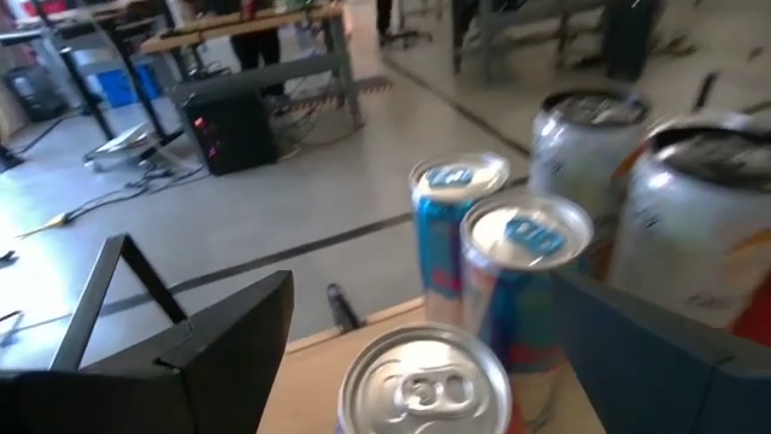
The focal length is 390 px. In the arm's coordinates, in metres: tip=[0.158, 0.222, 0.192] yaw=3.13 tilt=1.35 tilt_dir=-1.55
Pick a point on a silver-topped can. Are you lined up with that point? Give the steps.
Silver-topped can: pixel (422, 385)
Spot straight below the gripper: (433, 379)
Error right in the image ≈ -0.004 m
Error up in the image ≈ -0.001 m
Image right, in the arm's axes = (cos(yaw), sin(yaw)) = (cos(3.13), sin(3.13)) = (-1.000, 0.012)
Image up, in the arm's axes = (-sin(yaw), cos(yaw)) = (-0.012, -1.000)
Move = error right * image right + error up * image up = -0.004 * (-1.000, 0.012) + (-0.001) * (-0.012, -1.000) = (0.004, 0.001) m
New position = tip + move = (0.158, 0.222) + (0.004, 0.001) = (0.162, 0.223) m
Length of the move = sqrt(0.004^2 + 0.001^2) = 0.004 m
Lined up (within 0.02 m)? 0.004 < 0.02, so yes
